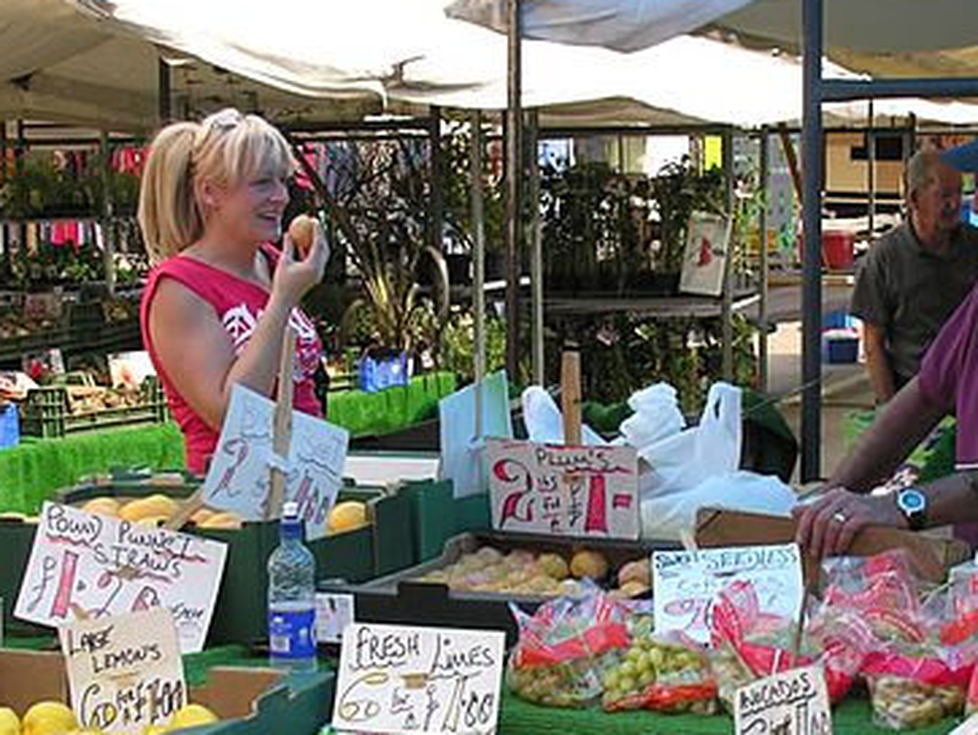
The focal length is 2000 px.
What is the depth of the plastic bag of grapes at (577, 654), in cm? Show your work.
Endpoints: (513, 647), (628, 647)
Physical span: about 17.1 cm
Span in pixels = 628 - 513 = 115 px
Depth = focal length * physical span / span in pixels = 2000 * 17.1 / 115 = 297.4 cm
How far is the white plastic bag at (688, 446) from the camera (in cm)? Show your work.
Endpoints: (640, 495), (742, 405)
Physical span: about 27.6 cm
Span in pixels = sqrt((742 - 640)^2 + (495 - 405)^2) = 136 px
Depth = focal length * physical span / span in pixels = 2000 * 27.6 / 136 = 405.9 cm
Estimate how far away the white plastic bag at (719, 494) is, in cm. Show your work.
Endpoints: (641, 526), (798, 495)
Physical span: about 31.6 cm
Span in pixels = sqrt((798 - 641)^2 + (526 - 495)^2) = 160 px
Depth = focal length * physical span / span in pixels = 2000 * 31.6 / 160 = 395.0 cm
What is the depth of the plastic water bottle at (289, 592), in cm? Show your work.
Endpoints: (292, 503), (292, 662)
Physical span: about 24.8 cm
Span in pixels = 662 - 503 = 159 px
Depth = focal length * physical span / span in pixels = 2000 * 24.8 / 159 = 311.9 cm
